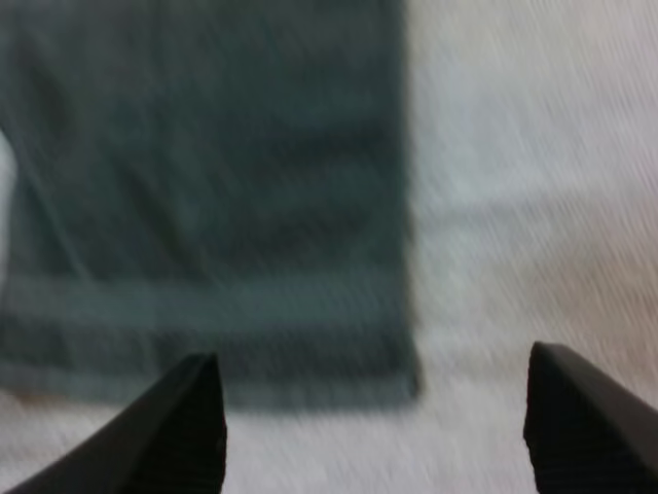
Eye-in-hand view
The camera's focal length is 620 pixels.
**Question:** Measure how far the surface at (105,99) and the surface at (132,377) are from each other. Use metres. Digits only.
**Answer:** 0.17

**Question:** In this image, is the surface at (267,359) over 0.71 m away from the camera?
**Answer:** No

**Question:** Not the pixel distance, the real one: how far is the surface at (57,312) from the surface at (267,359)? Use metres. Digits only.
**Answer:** 0.15

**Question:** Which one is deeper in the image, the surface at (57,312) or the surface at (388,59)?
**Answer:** surface at (57,312)

